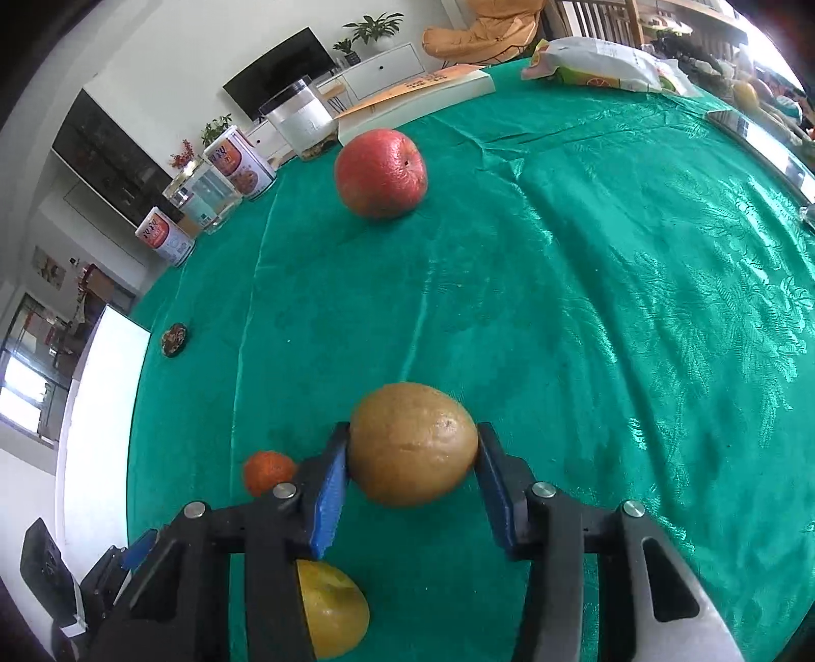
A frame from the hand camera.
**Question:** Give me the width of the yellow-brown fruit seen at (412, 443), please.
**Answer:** My estimate is 0.044 meters.

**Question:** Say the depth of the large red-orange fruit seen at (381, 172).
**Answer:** Roughly 0.172 meters from the viewpoint.

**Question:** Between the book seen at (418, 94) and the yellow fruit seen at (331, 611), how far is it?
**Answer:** Roughly 0.449 meters in a straight line.

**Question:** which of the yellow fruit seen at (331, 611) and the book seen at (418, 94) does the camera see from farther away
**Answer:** the book

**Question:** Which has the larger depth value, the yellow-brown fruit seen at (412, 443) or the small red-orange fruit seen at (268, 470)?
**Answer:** The more distant is the small red-orange fruit.

